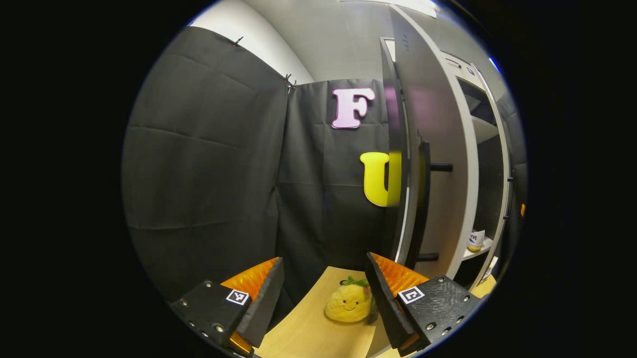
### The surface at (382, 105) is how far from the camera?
Approximately 1006 millimetres.

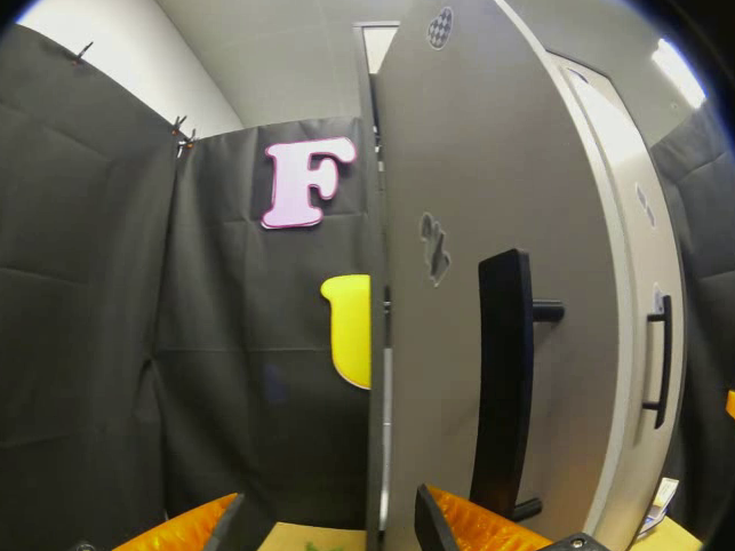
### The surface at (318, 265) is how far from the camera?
Approximately 1092 millimetres.

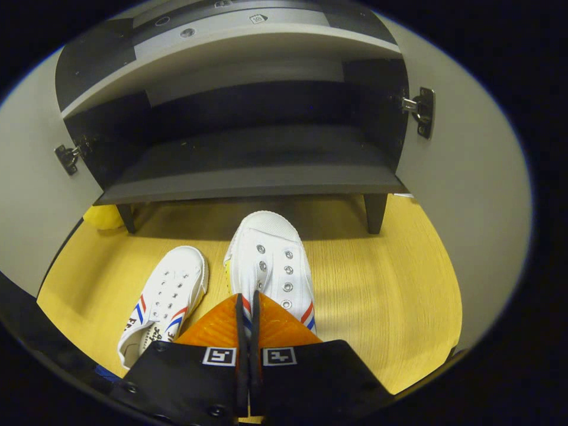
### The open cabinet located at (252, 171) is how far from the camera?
Approximately 223 millimetres.

